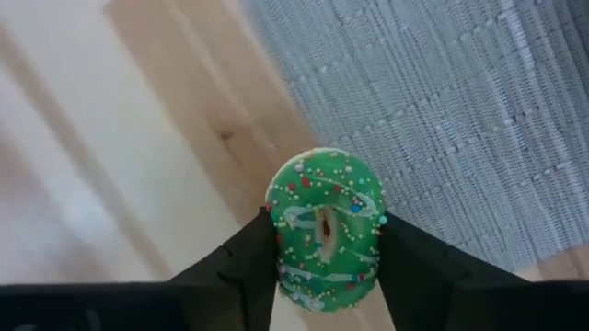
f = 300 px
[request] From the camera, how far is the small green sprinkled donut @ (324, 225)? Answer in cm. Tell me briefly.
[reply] In this image, the depth of the small green sprinkled donut @ (324, 225) is roughly 9.1 centimeters.
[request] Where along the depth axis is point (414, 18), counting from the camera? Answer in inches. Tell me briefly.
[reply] Looking through the camera, point (414, 18) is about 3.8 inches away.
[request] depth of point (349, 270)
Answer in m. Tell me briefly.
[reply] The distance from the camera to point (349, 270) is 0.089 meters.
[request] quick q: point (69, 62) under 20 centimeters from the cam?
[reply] yes
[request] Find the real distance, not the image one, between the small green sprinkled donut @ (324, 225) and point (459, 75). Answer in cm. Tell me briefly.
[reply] The straight-line distance between the small green sprinkled donut @ (324, 225) and point (459, 75) is 6.7 centimeters.
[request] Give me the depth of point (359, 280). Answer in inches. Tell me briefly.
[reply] Point (359, 280) lies at roughly 3.5 inches from the camera.
